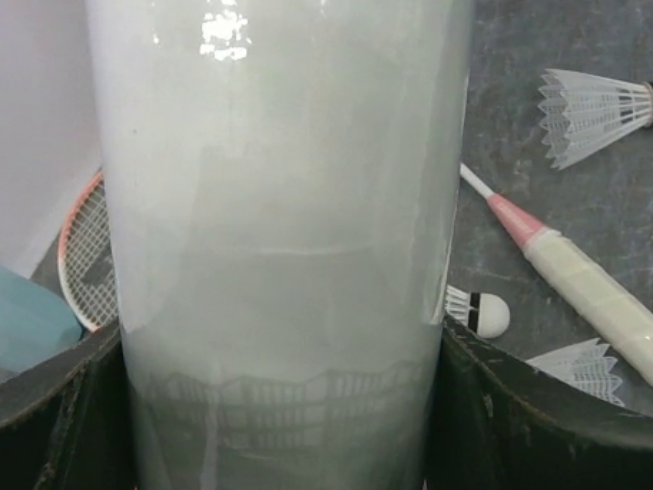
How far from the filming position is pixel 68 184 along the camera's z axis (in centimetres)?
63.5

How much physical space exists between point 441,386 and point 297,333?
0.04m

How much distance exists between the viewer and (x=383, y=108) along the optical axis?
3.27 inches

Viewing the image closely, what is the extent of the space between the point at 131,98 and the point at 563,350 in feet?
0.98

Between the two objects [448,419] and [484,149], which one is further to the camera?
[484,149]

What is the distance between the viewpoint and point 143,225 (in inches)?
3.40

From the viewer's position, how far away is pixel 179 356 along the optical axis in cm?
8.9

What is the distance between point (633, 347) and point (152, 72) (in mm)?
287

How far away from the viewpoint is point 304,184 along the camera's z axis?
0.08 meters

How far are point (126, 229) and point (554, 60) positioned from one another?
0.40 meters

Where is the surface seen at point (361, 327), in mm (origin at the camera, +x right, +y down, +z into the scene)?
(5, 13, 90)

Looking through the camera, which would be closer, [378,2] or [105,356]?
[378,2]

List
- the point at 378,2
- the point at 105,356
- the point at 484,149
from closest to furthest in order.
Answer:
1. the point at 378,2
2. the point at 105,356
3. the point at 484,149

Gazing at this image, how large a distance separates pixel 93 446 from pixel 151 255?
34mm

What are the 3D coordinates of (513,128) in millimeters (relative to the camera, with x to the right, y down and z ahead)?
(132, -83, 404)

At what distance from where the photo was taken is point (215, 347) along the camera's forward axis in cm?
8.6

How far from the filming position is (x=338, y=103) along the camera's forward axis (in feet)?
0.26

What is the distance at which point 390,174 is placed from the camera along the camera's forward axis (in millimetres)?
87

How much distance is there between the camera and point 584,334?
0.32 m

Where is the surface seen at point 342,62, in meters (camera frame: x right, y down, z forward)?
(0.002, -0.025, 0.078)

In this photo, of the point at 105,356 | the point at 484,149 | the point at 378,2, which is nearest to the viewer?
the point at 378,2

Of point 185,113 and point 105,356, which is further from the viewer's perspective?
point 105,356
